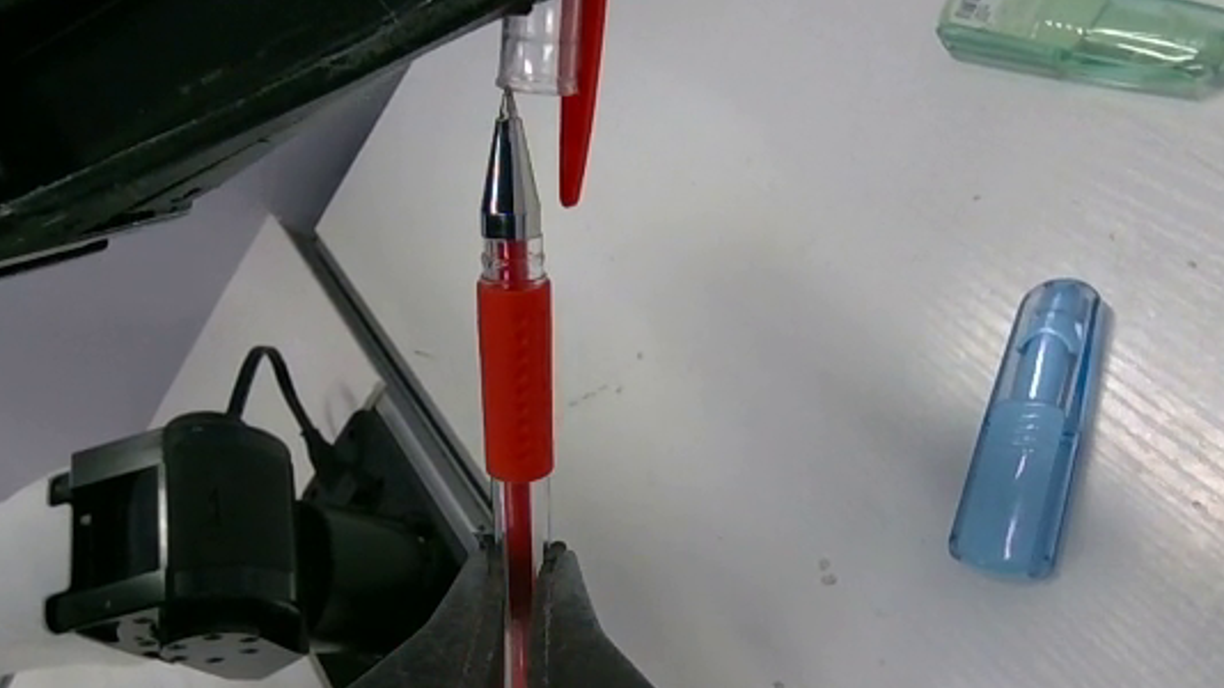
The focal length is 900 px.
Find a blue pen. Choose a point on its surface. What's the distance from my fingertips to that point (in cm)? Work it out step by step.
Where the fingertips would meet: pixel (525, 572), depth ≈ 14.9 cm
Blue pen: pixel (1007, 533), depth ≈ 24.1 cm
Ahead = object depth - fingertip depth = 24.1 - 14.9 = 9.2 cm
Right of the fingertips ≈ 12.6 cm
Down from the fingertips ≈ 0.1 cm
Total distance = √(ahead² + right² + down²) = √(9.2² + 12.6² + 0.1²) = 15.6 cm
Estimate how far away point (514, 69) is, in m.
0.114
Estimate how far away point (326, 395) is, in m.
0.498
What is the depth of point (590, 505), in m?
0.359
